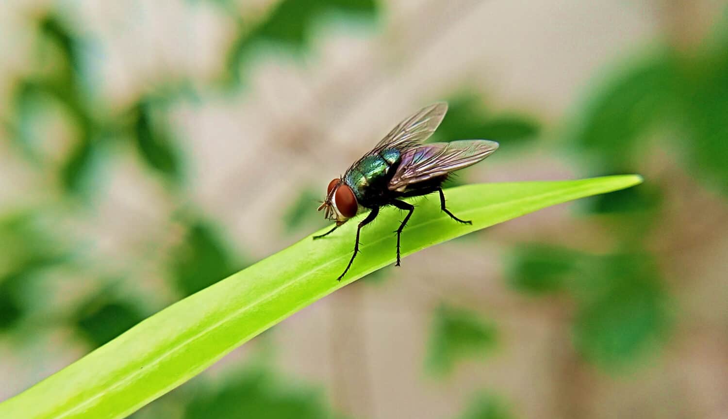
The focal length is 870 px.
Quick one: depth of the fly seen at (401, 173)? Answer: 0.047 meters
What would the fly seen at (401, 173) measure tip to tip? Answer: 0.011 meters
